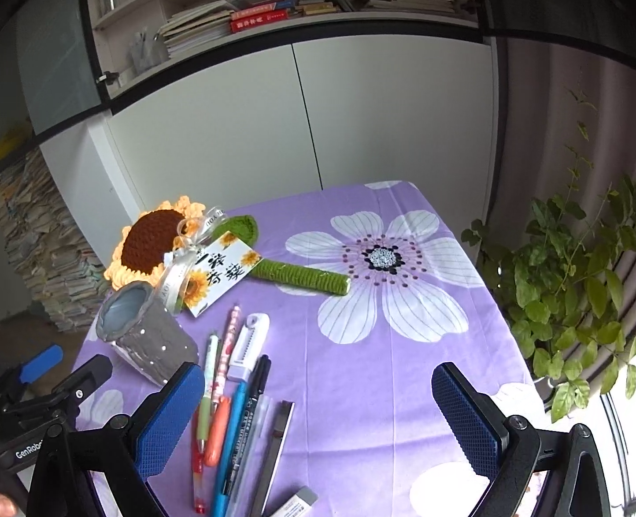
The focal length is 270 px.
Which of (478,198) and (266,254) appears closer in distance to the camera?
(266,254)

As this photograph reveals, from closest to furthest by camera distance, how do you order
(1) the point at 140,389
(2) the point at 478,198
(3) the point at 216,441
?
1. (3) the point at 216,441
2. (1) the point at 140,389
3. (2) the point at 478,198

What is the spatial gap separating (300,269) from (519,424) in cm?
27.3

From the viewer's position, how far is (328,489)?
14.9cm

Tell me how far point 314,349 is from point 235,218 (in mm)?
260

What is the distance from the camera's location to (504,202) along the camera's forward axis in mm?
726

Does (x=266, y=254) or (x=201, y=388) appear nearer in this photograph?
(x=201, y=388)

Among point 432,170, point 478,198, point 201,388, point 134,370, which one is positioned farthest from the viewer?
point 478,198

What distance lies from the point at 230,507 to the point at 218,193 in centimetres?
71.5

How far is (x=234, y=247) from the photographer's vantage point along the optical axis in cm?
35.3

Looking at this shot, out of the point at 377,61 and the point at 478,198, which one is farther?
the point at 478,198

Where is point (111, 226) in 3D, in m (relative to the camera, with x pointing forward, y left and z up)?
(0.651, 0.628, 0.115)

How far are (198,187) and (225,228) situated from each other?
37.9 cm

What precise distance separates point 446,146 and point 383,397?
0.698 meters

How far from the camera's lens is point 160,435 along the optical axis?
0.213 ft

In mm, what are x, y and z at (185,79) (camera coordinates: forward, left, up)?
(498, 318, 445)

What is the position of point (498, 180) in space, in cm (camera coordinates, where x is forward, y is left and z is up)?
(72.4, -58.8, 27.1)

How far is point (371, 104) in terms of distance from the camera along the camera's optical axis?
586 millimetres

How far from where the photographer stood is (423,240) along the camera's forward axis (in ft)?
1.142

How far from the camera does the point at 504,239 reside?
0.770m

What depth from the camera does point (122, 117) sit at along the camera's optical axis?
51.7 cm

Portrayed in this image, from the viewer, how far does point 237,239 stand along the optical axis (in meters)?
0.363

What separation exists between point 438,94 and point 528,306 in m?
0.546
